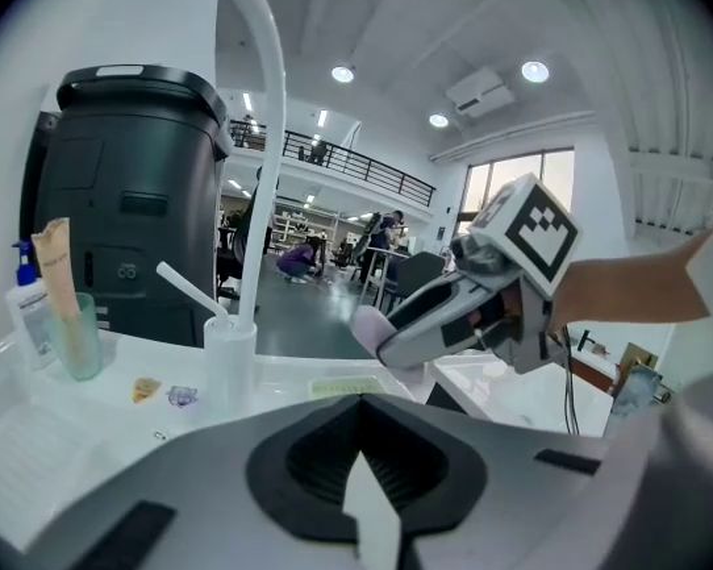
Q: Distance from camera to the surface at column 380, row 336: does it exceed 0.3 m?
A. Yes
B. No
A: B.
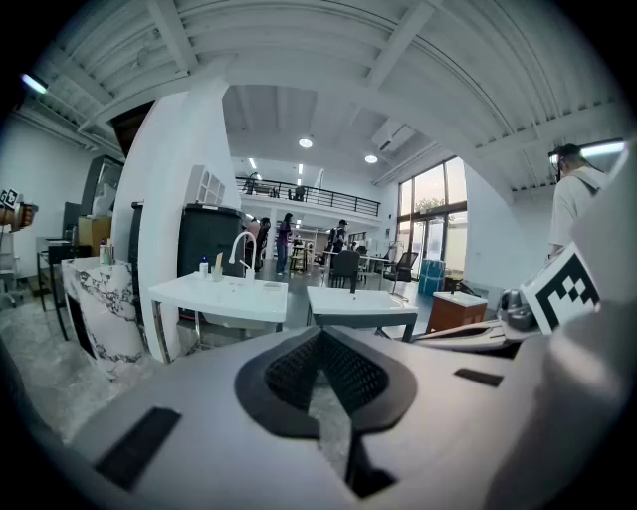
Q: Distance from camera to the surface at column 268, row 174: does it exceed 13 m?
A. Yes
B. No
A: B.
